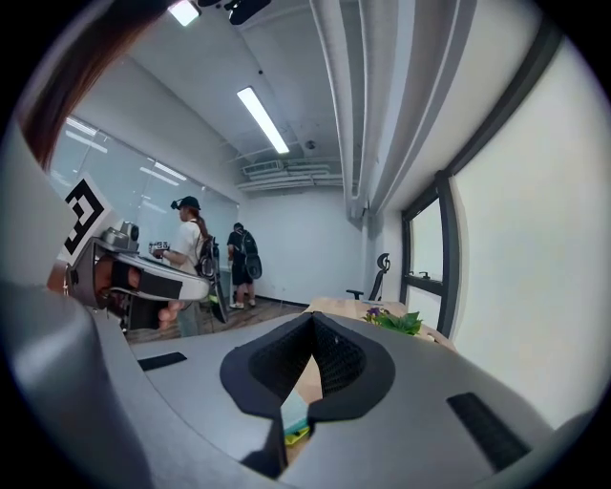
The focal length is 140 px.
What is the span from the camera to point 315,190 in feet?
10.819

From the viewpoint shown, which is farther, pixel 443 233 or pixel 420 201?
pixel 420 201

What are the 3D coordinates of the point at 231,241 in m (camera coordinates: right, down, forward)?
(-1.563, -0.039, 2.582)

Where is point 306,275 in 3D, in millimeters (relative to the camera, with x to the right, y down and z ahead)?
(-109, 702, 3068)

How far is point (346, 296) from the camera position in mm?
2790

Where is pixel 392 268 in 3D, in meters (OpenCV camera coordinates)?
(1.040, 0.331, 1.700)

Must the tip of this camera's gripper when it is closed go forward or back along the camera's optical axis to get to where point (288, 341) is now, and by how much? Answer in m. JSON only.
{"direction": "back", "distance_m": 0.031}

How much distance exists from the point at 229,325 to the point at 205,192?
2.655 m

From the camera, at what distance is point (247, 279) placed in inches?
106.92

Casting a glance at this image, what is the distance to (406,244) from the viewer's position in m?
1.649

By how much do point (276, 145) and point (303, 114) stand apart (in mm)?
711

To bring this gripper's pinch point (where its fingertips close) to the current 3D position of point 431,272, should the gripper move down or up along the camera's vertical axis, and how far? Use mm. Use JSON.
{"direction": "down", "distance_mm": 228}

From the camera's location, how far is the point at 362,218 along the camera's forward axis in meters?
2.812

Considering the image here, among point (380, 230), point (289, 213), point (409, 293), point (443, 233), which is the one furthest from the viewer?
point (289, 213)

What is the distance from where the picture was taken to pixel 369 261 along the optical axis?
238.8 centimetres

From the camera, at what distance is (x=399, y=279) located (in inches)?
65.39

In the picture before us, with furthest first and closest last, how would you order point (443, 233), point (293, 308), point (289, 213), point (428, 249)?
point (289, 213) > point (293, 308) > point (428, 249) > point (443, 233)

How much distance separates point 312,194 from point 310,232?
3.042ft

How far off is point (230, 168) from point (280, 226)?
1.933 meters

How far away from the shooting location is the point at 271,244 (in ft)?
11.090

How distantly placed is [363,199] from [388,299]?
1.452 meters

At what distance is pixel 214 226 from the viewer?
2.894 metres

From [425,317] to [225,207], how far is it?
4173mm

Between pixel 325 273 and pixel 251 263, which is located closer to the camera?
pixel 251 263

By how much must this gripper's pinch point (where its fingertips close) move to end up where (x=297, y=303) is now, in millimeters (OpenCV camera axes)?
(-318, 1283, 2944)

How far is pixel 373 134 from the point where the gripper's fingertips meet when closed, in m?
1.246

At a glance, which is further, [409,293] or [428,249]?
[409,293]
